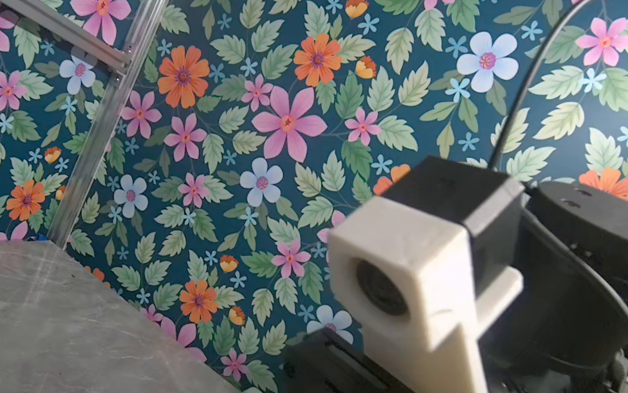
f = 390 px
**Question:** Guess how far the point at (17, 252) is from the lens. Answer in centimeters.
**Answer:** 66.7

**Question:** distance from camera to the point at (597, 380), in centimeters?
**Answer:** 22.1

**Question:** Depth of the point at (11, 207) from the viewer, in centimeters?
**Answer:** 69.5

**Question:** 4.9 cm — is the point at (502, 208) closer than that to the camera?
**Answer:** no

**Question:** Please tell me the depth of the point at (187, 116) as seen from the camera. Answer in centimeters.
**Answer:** 81.2

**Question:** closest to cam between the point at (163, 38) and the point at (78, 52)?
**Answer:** point at (78, 52)

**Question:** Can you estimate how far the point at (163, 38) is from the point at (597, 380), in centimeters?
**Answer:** 86.3

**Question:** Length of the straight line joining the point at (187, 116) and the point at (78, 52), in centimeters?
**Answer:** 22.6

